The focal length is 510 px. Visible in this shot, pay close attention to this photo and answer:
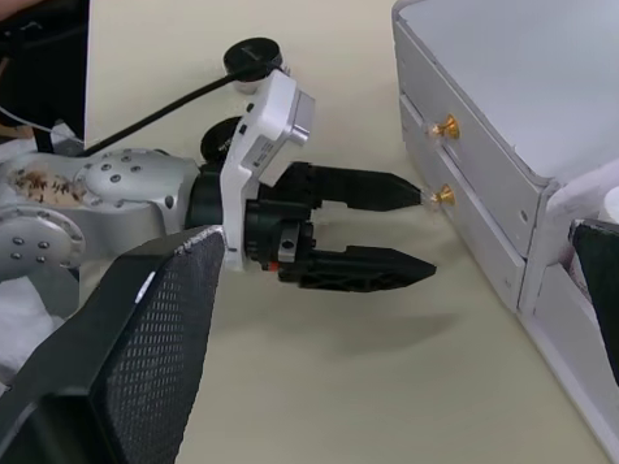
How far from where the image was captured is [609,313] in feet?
0.286

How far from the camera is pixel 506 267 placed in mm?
258

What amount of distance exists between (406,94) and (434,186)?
62 millimetres

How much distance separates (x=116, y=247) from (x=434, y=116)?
0.609ft

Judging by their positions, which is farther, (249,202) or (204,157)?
(204,157)

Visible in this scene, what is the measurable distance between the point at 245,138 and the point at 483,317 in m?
0.167

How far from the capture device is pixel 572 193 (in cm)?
19.4

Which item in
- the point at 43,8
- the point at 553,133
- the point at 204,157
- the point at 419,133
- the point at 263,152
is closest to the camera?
the point at 553,133

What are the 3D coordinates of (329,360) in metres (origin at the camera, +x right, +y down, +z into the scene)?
(0.012, 0.072, 0.293)

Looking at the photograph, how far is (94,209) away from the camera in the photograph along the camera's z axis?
0.853ft

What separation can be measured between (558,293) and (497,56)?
12.0 cm

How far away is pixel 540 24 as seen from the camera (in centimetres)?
25.4

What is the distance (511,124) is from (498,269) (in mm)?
88

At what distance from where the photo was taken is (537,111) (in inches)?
8.57

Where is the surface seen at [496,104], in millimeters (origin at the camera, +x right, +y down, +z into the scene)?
(86, -59, 226)

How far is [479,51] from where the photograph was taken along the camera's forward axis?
0.819 ft

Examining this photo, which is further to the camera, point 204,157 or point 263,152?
point 204,157

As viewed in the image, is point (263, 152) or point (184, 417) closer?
point (184, 417)

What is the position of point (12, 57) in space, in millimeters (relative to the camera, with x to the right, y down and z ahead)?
(-548, -323, 959)

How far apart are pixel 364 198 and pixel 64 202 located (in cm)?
16.1

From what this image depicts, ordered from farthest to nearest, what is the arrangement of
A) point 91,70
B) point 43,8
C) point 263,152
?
point 43,8
point 91,70
point 263,152

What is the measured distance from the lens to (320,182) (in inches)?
11.83

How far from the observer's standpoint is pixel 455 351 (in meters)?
0.282
